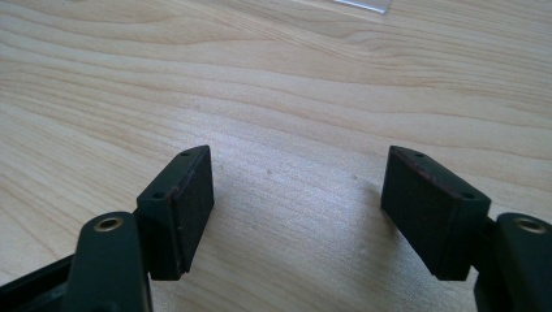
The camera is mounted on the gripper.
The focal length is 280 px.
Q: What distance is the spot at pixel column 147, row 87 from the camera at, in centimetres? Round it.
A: 14 centimetres.
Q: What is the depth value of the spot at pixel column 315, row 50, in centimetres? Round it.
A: 15 centimetres.
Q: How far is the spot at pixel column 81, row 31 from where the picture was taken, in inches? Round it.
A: 6 inches.
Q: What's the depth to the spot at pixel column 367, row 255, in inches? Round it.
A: 4 inches.
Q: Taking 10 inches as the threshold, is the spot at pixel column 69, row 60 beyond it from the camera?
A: Nope.
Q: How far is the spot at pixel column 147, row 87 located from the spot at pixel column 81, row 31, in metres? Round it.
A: 0.06 metres.
